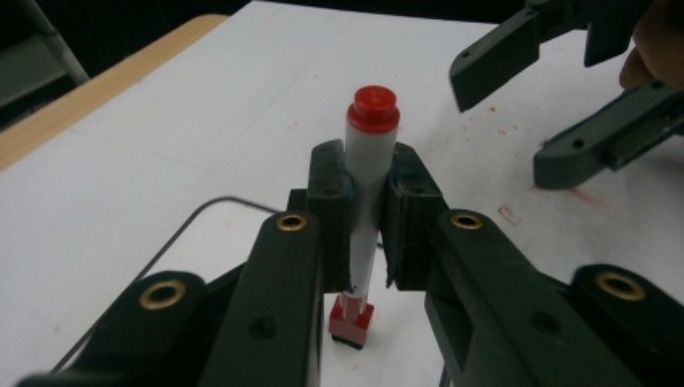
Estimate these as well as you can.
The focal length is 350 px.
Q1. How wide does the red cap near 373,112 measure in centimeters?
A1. About 1.2 cm across.

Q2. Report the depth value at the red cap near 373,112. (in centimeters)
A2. It's roughly 8.0 cm from the lens.

